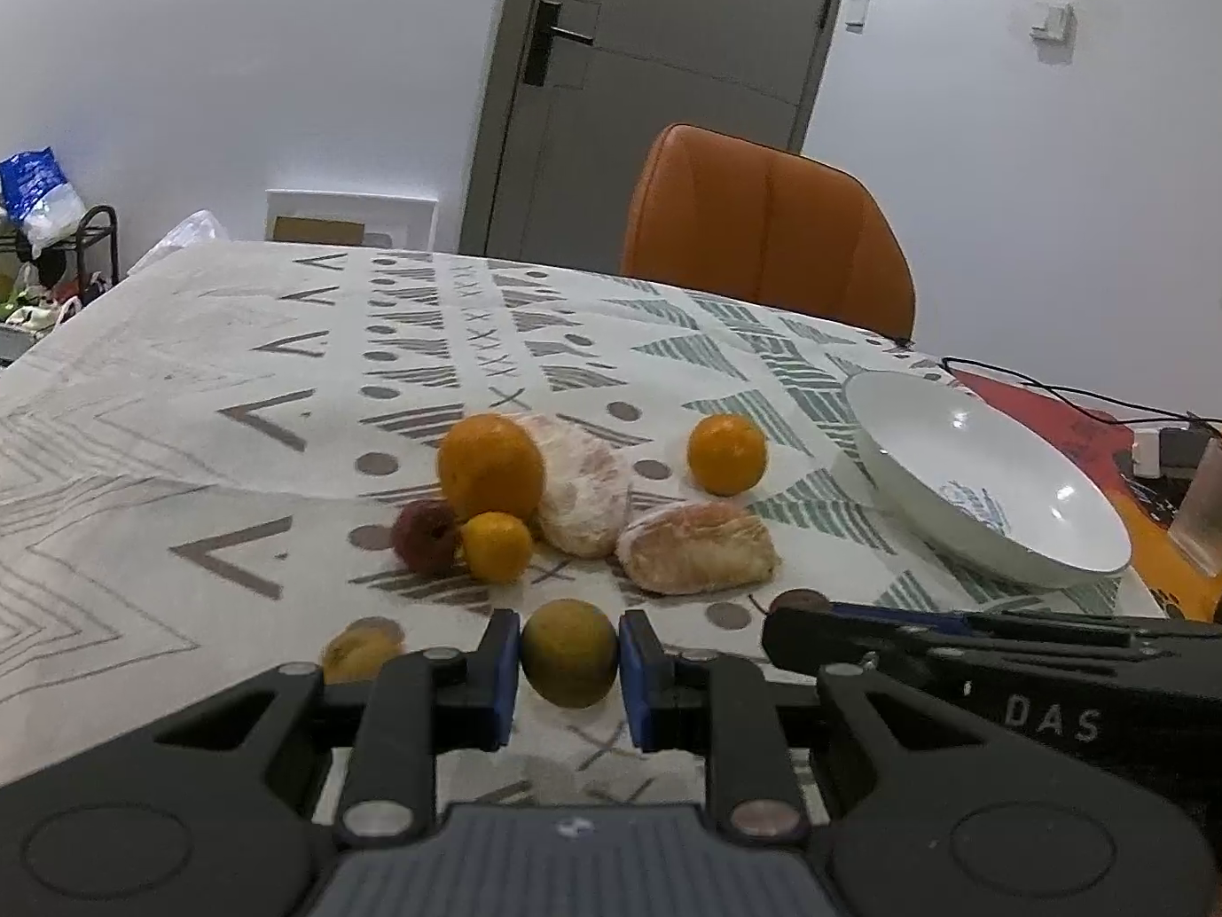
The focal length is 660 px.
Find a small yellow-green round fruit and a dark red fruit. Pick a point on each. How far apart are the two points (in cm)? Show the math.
Small yellow-green round fruit: at (571, 662), depth: about 13.3 cm
Dark red fruit: at (425, 534), depth: about 21.6 cm
Difference across the image: about 5.2 cm
Depth difference = 21.6 - 13.3 = 8.3 cm
Total distance = sqrt(difference across the image^2 + depth difference^2) = sqrt(5.2^2 + 8.3^2) = 9.8 cm
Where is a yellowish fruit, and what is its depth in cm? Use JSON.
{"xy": [363, 649], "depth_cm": 16.3}
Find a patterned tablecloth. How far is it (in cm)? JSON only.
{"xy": [137, 427], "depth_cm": 24.6}
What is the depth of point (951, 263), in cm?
114.6
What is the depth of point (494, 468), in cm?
23.6
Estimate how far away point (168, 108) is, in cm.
130.3
